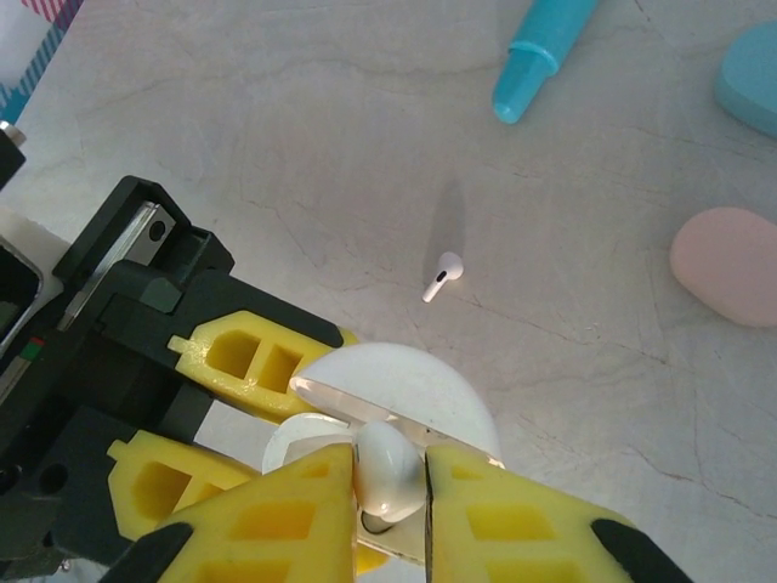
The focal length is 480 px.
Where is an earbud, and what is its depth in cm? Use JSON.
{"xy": [390, 476], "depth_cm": 8.1}
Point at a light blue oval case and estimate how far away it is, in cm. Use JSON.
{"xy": [746, 85], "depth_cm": 22.0}
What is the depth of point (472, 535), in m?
0.061
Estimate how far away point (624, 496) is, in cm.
23.1
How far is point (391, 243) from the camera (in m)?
0.304
